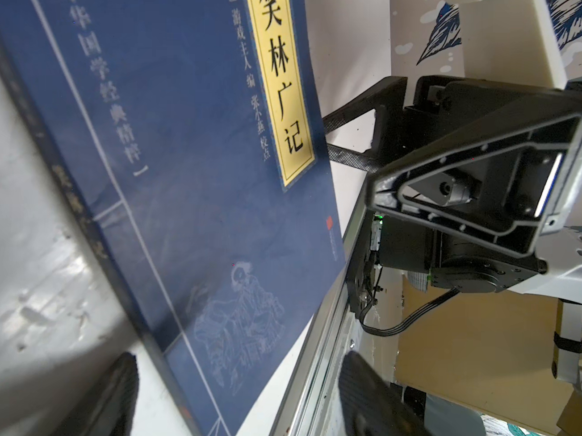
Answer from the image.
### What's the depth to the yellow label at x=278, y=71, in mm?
134 mm

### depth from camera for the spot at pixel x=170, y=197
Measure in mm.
90 mm

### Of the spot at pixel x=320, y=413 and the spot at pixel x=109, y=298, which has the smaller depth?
the spot at pixel x=109, y=298

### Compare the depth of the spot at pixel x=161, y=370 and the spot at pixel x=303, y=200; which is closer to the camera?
the spot at pixel x=161, y=370

